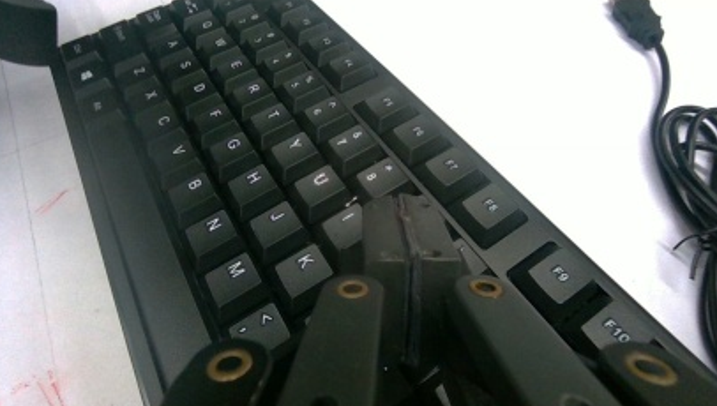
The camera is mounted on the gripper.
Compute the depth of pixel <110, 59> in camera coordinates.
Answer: It's roughly 0.177 meters from the lens.
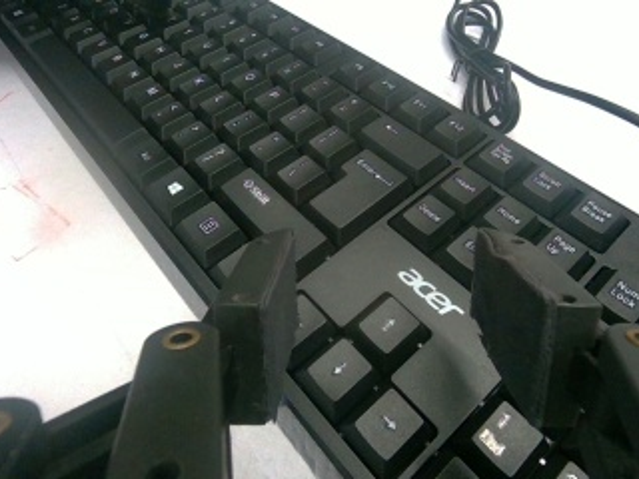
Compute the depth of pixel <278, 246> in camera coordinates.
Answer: It's roughly 0.092 meters from the lens.
